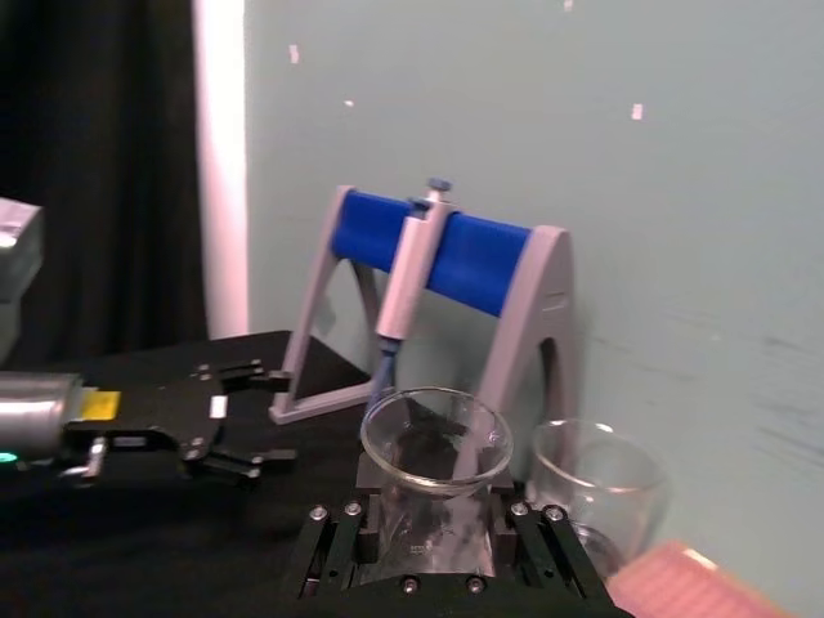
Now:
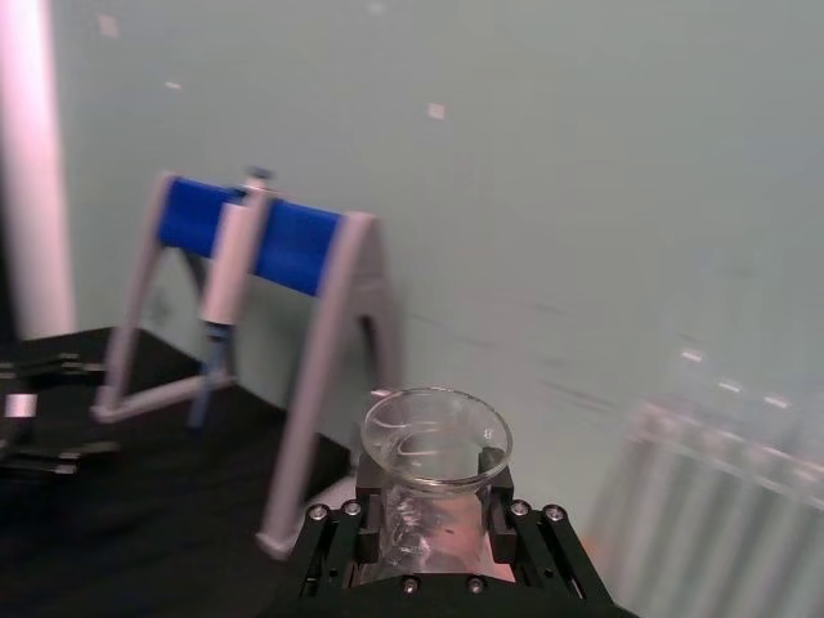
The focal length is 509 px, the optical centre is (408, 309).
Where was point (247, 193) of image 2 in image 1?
[427, 206]
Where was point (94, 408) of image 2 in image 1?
[271, 409]
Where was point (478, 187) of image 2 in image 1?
[687, 195]
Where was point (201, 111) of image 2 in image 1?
[374, 126]
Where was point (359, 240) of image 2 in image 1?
[549, 255]
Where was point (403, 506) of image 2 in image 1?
moved
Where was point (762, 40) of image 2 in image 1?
out of view
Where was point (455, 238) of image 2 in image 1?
[653, 254]
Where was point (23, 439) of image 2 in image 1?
[216, 438]
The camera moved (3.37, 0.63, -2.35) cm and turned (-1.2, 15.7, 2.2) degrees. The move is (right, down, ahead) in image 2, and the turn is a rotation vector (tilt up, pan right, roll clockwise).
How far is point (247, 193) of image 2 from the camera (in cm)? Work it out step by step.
Same point in image 1: (427, 206)
Lens distortion: small
With the camera's turn undone = (427, 206) rotated by (1.2, -15.7, -2.2) degrees = (281, 194)
Shift in x = 281 - 247 = 34 px
Pixels from centre = 281 - 408 = -127 px
Depth = (focal length × move right - pixels from centre × move ahead) / shift = (509 × 3.37 - (-127) × (-2.35)) / 34 = (1715.33 - 298.45) / 34 = 1416.88 / 34 = 41.7 cm
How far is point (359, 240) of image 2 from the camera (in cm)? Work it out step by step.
Same point in image 1: (549, 255)
Lens distortion: small
With the camera's turn undone = (549, 255) rotated by (1.2, -15.7, -2.2) degrees = (404, 244)
Shift in x = 404 - 359 = 45 px
Pixels from centre = 404 - 408 = -4 px
Depth = (focal length × move right - pixels from centre × move ahead) / shift = (509 × 3.37 - (-4) × (-2.35)) / 45 = (1715.33 - 9.4) / 45 = 1705.93 / 45 = 37.9 cm
